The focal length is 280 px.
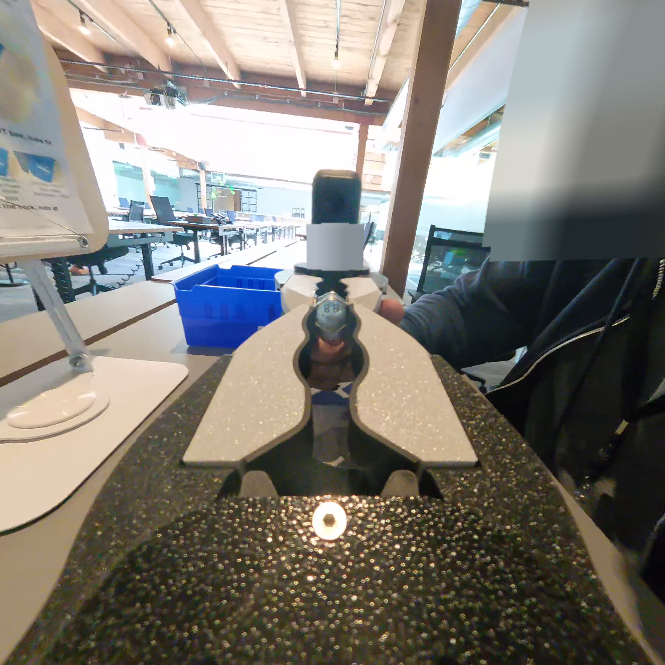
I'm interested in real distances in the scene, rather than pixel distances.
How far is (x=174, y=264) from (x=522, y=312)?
16.682 feet

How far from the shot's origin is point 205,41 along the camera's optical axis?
12.853 feet

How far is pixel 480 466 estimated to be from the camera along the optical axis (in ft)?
0.202

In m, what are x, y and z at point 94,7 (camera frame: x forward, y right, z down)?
(3.440, -2.940, -4.012)

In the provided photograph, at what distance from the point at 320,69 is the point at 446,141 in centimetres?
252.5

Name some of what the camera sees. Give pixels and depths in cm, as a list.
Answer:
- bolt [330, 312]: 13.4 cm

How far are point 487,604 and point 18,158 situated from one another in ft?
1.444

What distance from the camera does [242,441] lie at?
2.61 inches

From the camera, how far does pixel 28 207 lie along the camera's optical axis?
271 millimetres

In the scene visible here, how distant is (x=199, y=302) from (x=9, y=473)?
0.836 ft

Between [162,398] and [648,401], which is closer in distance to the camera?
[648,401]

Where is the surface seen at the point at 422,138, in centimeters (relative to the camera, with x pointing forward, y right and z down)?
(164.4, 53.2, -114.4)

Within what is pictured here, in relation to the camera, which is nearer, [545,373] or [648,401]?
[648,401]

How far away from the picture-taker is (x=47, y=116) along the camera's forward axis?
0.288 m

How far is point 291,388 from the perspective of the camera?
0.081 m

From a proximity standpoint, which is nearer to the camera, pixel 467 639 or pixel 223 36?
pixel 467 639

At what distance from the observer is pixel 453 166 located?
4.309m

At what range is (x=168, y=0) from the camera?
140.99 inches
